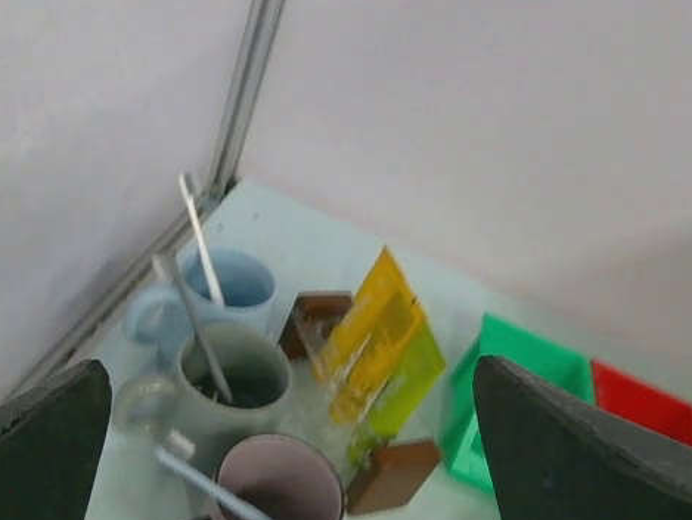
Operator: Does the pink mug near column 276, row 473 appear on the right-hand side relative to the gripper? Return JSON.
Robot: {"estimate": false}
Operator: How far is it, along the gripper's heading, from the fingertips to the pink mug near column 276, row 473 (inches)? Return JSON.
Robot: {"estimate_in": 4.6}
